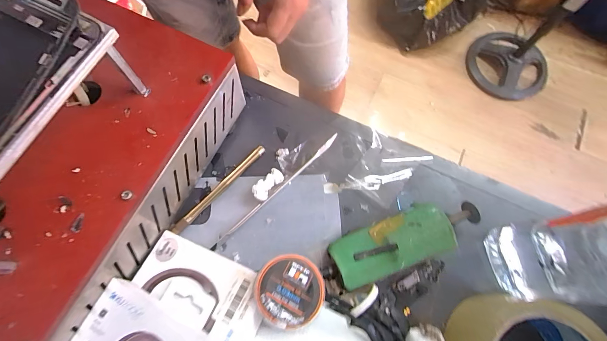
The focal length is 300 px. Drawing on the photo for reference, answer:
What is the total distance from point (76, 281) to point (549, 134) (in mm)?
1443

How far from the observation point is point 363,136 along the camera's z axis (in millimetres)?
305

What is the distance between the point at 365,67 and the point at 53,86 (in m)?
1.293

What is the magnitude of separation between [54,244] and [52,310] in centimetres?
3.9

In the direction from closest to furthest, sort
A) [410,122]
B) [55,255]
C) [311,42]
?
[55,255] < [311,42] < [410,122]

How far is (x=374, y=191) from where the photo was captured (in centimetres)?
28.2

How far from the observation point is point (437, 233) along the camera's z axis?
235 millimetres

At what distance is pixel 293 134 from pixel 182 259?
154 mm

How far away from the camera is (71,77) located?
0.158m

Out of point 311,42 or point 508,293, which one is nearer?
point 508,293

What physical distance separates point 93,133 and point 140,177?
0.048 meters

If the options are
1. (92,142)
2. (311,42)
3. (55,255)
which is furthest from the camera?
(311,42)

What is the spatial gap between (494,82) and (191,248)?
53.17 inches

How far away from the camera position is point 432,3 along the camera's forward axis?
114.6 cm

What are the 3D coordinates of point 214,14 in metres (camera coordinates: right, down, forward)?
(-0.183, -0.317, 0.603)

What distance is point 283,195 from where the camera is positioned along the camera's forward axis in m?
0.275

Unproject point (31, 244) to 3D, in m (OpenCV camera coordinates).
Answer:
(-0.172, 0.047, 0.179)

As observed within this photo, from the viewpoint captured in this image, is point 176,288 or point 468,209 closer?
point 176,288

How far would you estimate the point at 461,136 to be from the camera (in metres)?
1.279

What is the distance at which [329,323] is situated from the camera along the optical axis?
0.673ft

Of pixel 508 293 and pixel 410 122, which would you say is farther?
pixel 410 122

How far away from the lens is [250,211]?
269 mm

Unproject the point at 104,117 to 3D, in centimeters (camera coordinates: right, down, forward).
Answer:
(-14.4, -3.8, 20.8)
